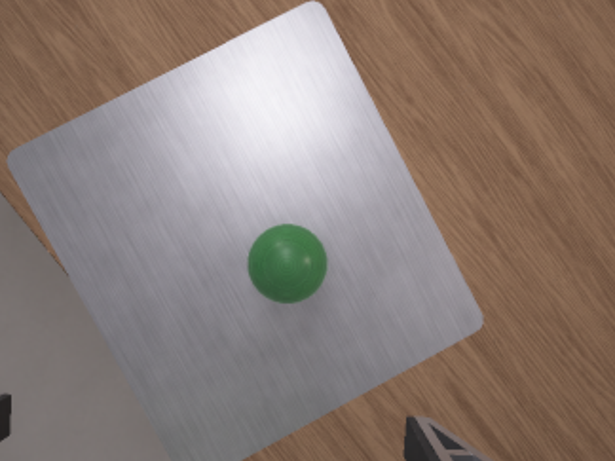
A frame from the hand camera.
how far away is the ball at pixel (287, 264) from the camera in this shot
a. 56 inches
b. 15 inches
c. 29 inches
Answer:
b
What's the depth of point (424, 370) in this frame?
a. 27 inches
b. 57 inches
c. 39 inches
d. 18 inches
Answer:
d
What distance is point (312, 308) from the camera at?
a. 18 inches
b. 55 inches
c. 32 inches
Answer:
a
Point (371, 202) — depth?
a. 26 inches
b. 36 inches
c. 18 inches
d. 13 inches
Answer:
c
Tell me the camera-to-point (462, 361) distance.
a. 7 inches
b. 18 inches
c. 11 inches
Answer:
b
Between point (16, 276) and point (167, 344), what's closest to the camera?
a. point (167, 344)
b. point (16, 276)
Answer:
a
